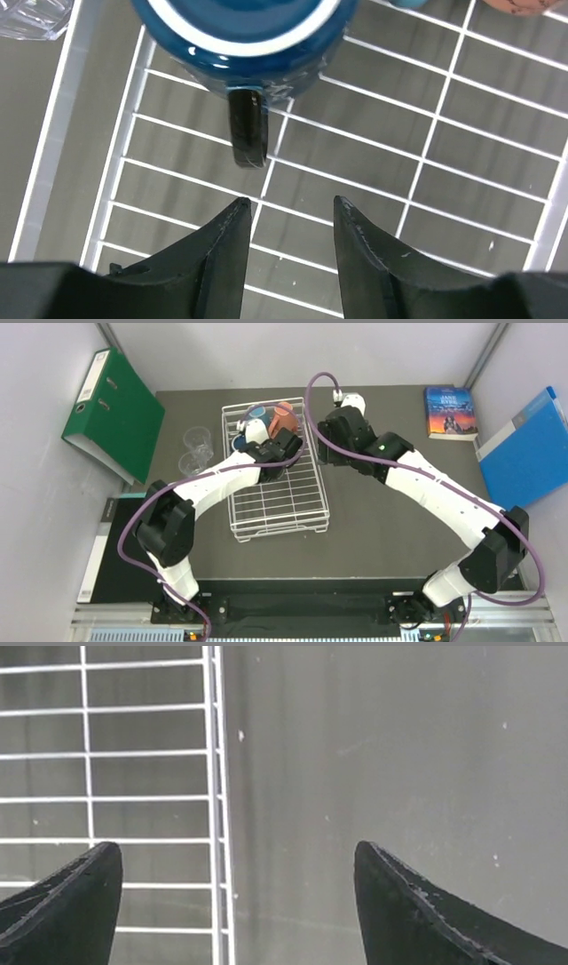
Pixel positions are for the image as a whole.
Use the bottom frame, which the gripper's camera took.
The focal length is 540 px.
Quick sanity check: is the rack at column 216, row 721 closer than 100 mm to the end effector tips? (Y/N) N
